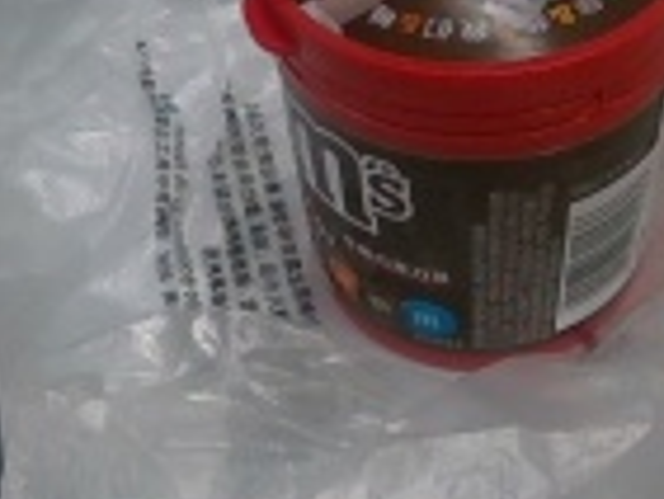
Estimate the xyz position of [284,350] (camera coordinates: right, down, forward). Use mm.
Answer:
(-8, 17, 171)

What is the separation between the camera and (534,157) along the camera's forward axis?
0.140 meters

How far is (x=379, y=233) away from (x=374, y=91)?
0.101ft

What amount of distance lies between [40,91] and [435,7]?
0.413 ft

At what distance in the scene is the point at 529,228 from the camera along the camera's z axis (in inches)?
5.96

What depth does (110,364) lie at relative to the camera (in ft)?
0.518

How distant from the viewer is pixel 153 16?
249mm

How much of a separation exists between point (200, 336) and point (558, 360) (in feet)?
0.198

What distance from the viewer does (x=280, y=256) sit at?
0.674 feet

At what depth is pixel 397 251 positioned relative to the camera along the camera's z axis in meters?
0.162

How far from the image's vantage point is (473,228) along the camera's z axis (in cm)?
15.1

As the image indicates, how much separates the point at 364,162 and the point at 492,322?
0.039m

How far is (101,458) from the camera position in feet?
0.491

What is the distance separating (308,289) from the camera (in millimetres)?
200

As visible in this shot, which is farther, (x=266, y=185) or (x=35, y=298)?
(x=266, y=185)

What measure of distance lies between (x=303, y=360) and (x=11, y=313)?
0.047 metres

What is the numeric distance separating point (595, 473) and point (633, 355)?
29 millimetres

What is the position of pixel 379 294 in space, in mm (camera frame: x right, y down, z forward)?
(8, 8, 175)

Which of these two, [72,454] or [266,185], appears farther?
[266,185]

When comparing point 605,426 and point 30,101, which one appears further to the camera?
point 30,101

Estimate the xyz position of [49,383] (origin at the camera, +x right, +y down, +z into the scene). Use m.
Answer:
(-0.041, 0.019, 0.151)
